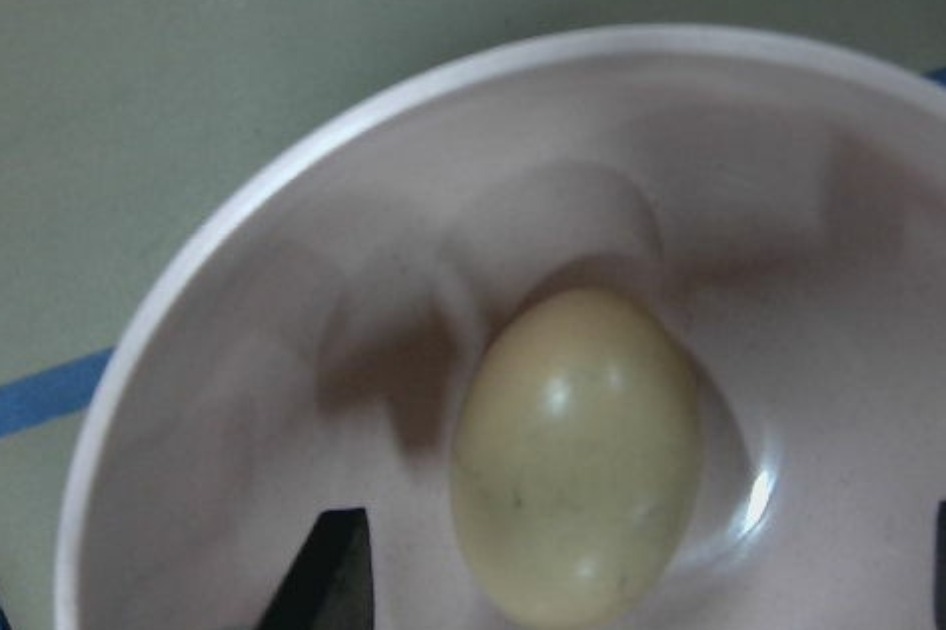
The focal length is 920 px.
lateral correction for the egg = Left
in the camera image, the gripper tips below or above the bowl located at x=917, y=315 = Below
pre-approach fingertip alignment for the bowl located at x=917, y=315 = Right: 4.9 cm, then up: 3.6 cm
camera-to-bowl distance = 16.6 cm
